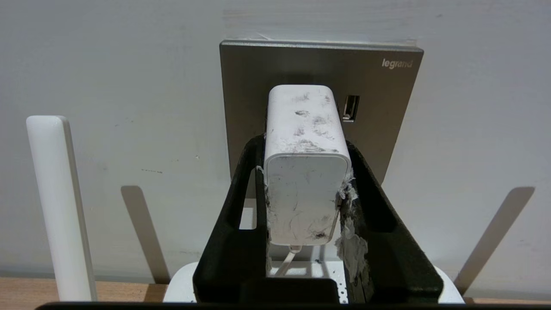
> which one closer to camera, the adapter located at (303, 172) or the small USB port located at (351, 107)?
the adapter
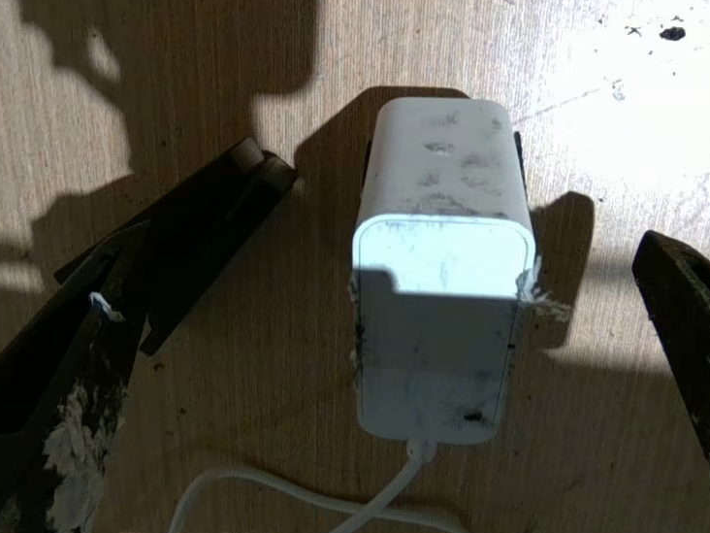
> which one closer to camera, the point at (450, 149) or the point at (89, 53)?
the point at (450, 149)
